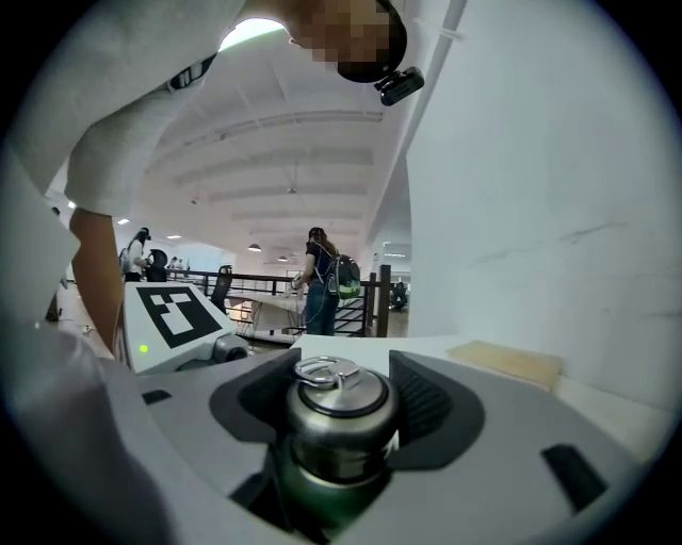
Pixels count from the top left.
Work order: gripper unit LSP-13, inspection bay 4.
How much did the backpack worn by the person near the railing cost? Can't tell from the photo
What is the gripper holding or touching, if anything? It is holding a rounded metal-topped container with a ring on top, green lower down.
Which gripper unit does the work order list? The work order lists gripper unit LSP-13.
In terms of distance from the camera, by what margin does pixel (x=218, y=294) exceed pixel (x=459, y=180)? approximately 167.5 cm
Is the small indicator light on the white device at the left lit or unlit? Lit, glowing green
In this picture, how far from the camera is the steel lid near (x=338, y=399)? approximately 5.8 cm
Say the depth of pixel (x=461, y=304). approximately 56.9 cm
